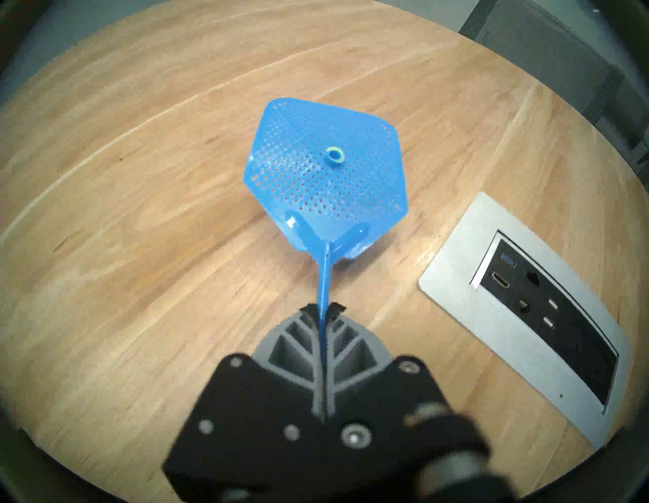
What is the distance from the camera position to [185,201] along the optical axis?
0.561 ft

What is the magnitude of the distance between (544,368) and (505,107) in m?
0.341

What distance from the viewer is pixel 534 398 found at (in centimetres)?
13.1

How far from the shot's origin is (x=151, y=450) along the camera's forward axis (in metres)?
0.101

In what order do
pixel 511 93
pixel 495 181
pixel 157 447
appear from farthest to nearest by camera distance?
pixel 511 93 → pixel 495 181 → pixel 157 447

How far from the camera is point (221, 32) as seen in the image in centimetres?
31.4

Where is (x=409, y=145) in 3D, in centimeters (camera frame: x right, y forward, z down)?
(8.3, 22.5, -9.5)

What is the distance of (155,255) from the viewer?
15.0 centimetres

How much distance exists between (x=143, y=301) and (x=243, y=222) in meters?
0.080

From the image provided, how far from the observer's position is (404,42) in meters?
0.354

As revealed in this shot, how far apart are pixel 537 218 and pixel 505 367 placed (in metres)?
0.149

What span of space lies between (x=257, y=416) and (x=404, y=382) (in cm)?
4.0

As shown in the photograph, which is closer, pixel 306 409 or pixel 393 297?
pixel 306 409

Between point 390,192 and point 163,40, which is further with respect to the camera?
point 163,40

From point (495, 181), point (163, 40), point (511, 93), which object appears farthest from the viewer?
point (511, 93)

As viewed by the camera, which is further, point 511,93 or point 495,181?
point 511,93

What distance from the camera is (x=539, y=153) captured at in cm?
25.9

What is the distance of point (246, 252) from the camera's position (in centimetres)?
15.8

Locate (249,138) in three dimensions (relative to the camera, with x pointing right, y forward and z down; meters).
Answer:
(-0.062, 0.207, -0.093)

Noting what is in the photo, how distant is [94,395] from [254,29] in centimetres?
46.7

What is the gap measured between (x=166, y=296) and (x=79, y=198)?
0.401 ft

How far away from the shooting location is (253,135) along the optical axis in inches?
8.22

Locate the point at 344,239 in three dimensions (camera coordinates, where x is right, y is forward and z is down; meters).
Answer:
(0.013, 0.136, -0.004)
